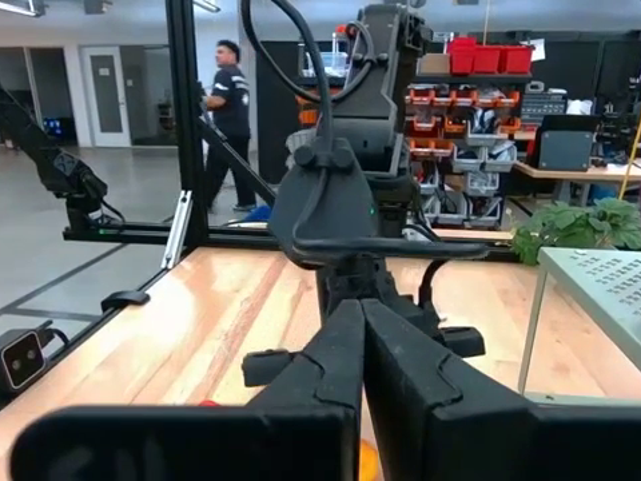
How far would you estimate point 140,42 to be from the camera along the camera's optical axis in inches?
177.76

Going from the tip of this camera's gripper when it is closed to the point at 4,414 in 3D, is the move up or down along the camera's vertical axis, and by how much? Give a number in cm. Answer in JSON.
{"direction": "down", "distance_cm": 13.6}

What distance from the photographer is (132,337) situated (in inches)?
20.04

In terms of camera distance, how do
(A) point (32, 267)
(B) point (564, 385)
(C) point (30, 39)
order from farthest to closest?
1. (C) point (30, 39)
2. (A) point (32, 267)
3. (B) point (564, 385)

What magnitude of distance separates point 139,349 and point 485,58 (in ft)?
7.231

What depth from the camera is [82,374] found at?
0.436m

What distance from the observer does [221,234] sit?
2.786 feet

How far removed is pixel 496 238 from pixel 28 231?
3.714 m

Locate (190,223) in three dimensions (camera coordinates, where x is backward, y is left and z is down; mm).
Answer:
(-797, 241, -30)

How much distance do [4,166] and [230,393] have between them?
18.696 feet

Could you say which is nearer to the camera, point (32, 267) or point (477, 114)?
point (477, 114)

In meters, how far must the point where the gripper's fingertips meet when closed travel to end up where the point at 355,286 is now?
0.203

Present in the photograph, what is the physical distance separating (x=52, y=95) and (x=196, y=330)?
517.6 centimetres

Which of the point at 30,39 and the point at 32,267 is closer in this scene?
the point at 32,267

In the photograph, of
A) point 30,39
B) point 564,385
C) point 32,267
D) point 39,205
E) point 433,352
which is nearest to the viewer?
point 433,352

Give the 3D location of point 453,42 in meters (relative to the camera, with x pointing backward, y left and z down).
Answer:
(-2.147, -0.657, -0.981)

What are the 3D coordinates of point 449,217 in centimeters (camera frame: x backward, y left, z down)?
(-235.9, -69.9, -12.5)

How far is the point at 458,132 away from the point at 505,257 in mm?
1692

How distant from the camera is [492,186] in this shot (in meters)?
2.290

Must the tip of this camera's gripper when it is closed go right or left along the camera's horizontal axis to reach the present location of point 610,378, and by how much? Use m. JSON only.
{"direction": "right", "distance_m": 0.289}

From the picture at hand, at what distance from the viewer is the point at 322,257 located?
0.254m

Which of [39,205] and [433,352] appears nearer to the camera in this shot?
[433,352]

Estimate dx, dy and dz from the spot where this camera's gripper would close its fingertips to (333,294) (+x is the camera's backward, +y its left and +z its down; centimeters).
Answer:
(-20.3, 0.0, 2.0)

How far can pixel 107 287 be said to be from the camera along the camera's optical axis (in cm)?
247.1

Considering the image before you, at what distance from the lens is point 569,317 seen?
56.9 centimetres

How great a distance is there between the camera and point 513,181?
264.4 cm
